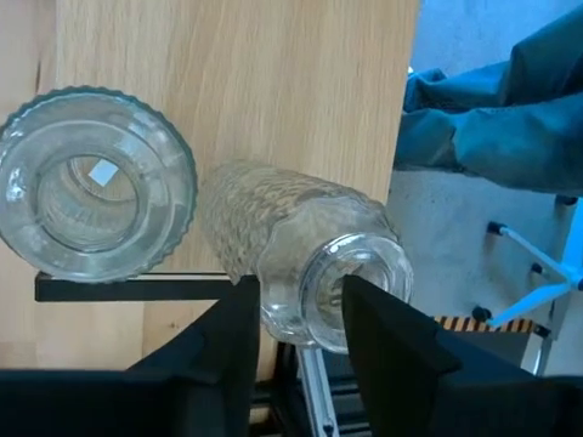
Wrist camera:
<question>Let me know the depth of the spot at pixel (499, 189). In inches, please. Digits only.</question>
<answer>62</answer>
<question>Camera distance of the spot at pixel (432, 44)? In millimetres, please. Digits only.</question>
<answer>1309</answer>
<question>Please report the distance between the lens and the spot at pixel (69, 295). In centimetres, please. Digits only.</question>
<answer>17</answer>
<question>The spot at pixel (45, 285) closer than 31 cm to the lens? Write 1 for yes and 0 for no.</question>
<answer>1</answer>
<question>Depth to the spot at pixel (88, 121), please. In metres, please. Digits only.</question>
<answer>0.09</answer>
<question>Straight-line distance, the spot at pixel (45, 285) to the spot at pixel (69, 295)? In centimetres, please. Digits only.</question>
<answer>1</answer>
